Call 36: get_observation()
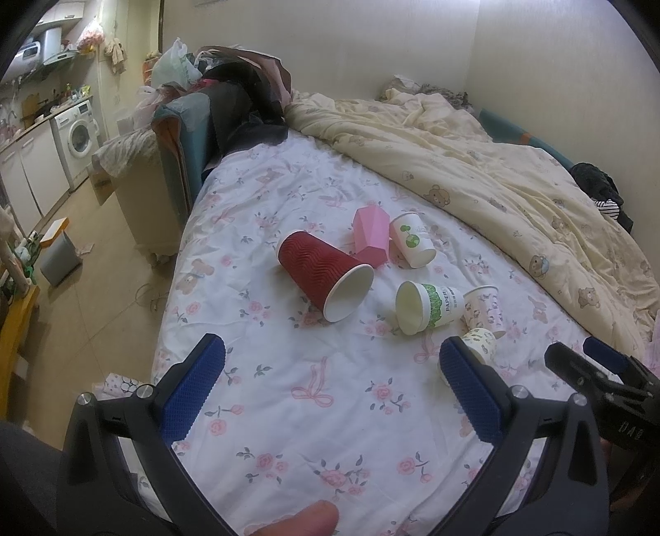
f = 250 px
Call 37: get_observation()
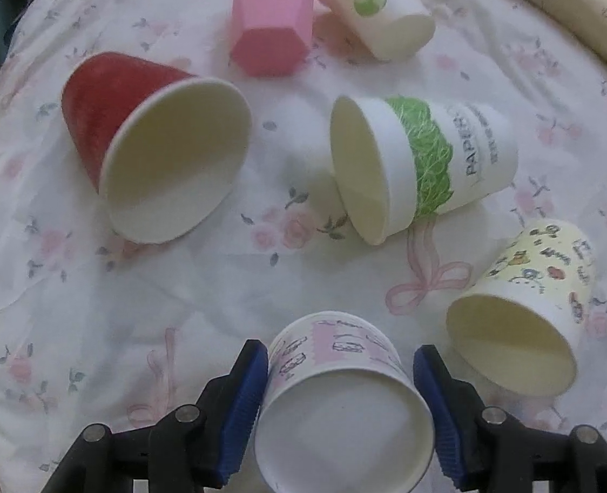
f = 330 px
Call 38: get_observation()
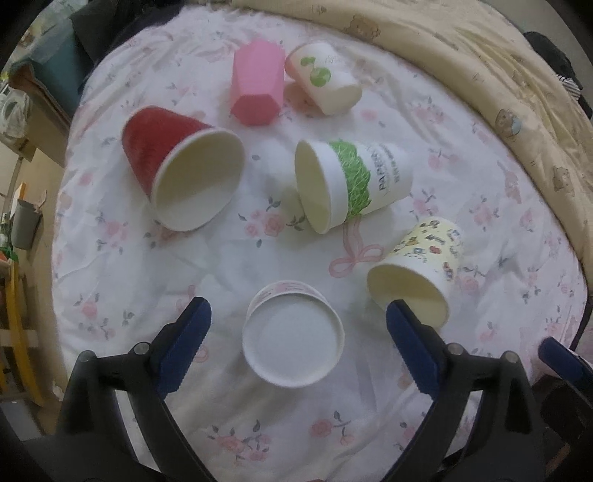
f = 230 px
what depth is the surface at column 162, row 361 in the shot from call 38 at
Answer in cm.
6.4 cm

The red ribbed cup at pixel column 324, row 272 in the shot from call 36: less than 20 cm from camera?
no

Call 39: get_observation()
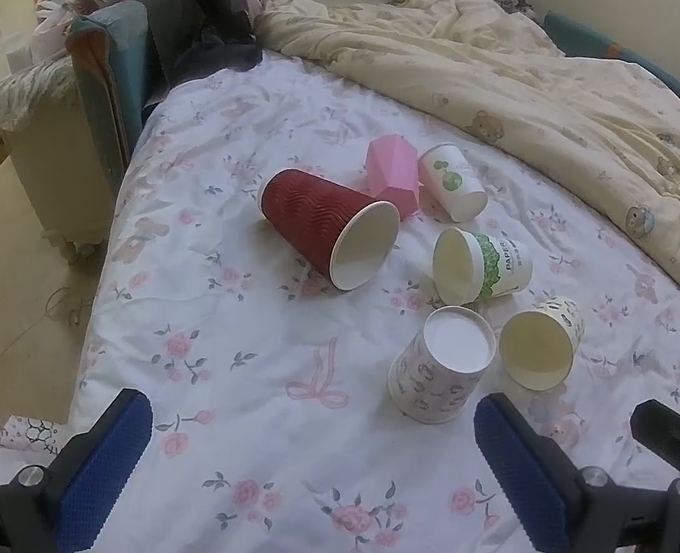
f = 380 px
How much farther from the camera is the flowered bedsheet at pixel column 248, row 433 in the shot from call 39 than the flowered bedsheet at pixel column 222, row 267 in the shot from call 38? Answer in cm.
6.3 cm

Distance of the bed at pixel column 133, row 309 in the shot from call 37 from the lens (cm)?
16.9 cm

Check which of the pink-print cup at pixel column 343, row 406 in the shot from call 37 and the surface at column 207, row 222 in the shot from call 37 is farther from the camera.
the surface at column 207, row 222 in the shot from call 37

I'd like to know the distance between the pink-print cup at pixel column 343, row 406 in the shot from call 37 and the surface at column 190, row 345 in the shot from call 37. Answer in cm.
10.6 cm

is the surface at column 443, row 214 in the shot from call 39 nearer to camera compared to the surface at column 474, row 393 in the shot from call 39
no

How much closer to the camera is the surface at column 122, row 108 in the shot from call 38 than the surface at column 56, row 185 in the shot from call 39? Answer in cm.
49.6 cm

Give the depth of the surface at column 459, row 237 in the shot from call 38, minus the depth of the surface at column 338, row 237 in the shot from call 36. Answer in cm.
-31.2 cm

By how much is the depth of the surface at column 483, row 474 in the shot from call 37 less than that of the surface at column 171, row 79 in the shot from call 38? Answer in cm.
18.2 cm

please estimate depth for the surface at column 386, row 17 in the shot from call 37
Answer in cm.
17.6 cm

